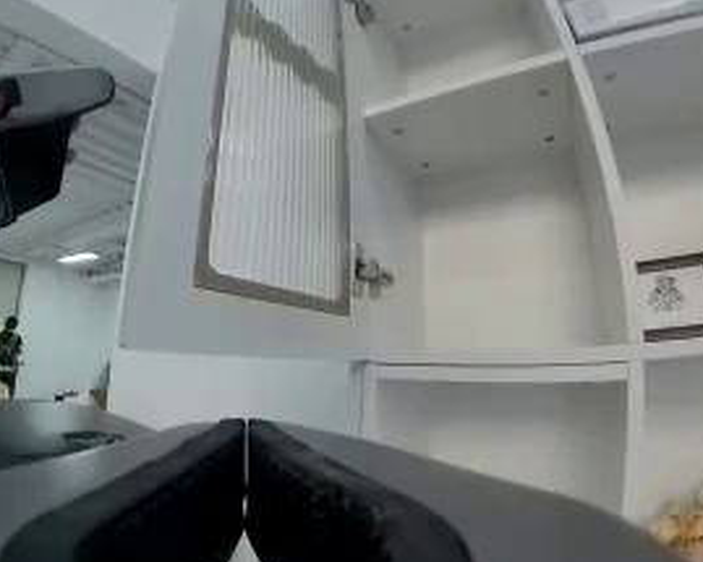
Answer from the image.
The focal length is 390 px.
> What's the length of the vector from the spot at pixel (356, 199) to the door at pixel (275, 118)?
Approximately 15.2 centimeters.
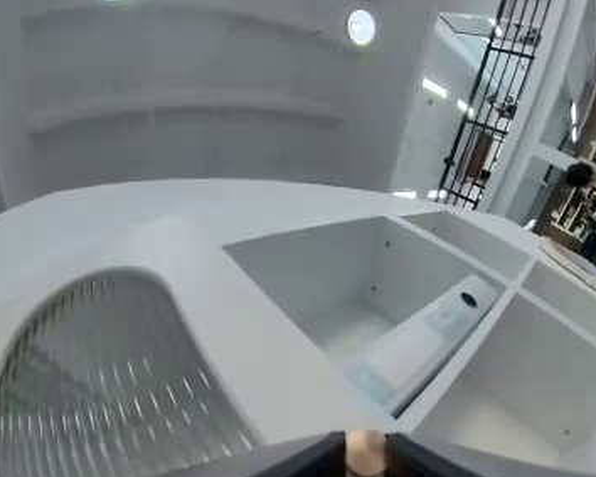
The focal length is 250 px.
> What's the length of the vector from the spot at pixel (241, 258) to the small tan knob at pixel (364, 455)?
Approximately 32.7 centimeters.
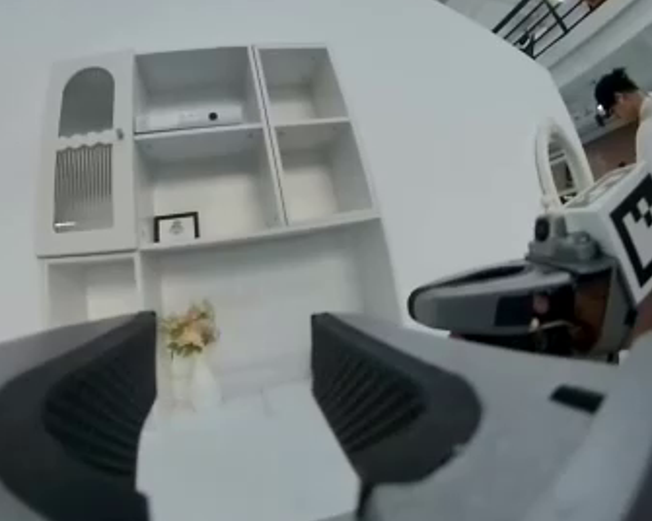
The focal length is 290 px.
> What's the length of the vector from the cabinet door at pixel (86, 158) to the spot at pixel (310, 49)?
Approximately 83.1 centimeters.
